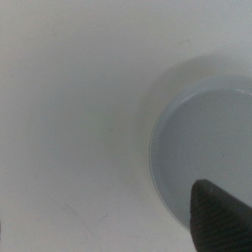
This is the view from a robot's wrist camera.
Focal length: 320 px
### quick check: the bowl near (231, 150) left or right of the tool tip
right

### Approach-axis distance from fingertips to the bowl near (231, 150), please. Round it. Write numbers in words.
nine inches

